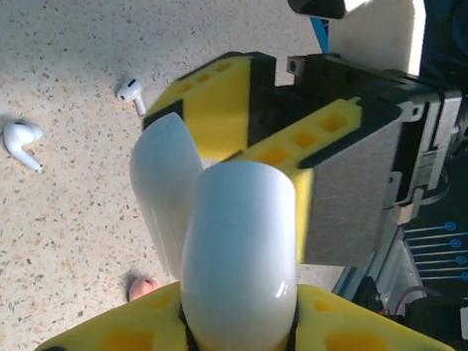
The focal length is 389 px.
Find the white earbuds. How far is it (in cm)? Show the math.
Position in the image: (22, 140)
Opposite edges: (22, 122), (22, 162)
Apparent size = 162 - 122 = 40 px
True size ≈ 2.4 cm
Depth = focal length * true size / apparent size = 389 * 2.4 / 40 = 23.3 cm
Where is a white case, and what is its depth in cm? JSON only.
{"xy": [238, 246], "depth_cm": 6.3}
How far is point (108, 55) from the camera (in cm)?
31.1
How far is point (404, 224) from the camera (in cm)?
75.6
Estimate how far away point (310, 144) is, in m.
0.127
